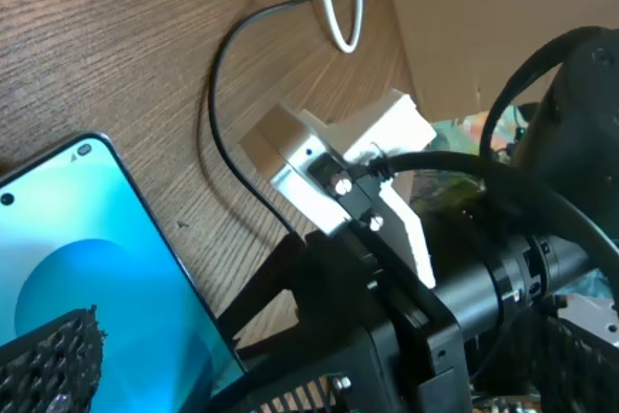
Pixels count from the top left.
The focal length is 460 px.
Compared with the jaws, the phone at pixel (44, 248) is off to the left.
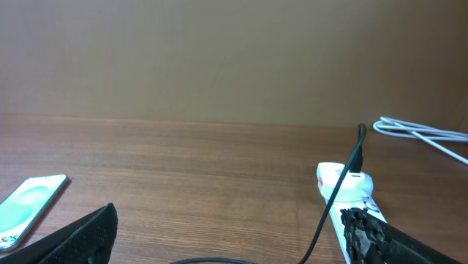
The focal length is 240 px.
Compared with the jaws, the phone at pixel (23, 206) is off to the left.
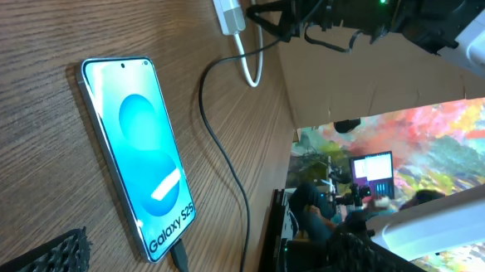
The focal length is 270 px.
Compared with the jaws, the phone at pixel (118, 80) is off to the left.
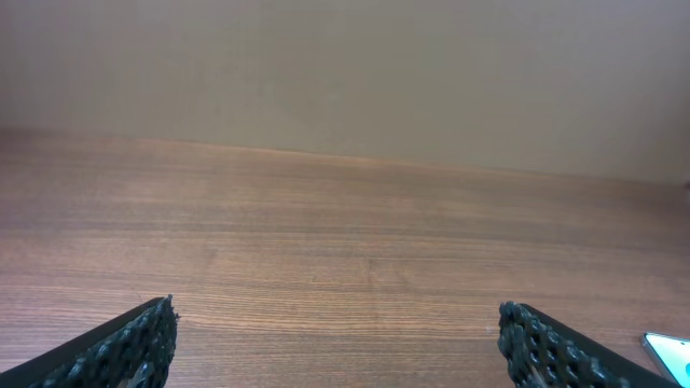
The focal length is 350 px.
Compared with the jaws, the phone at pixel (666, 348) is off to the right.
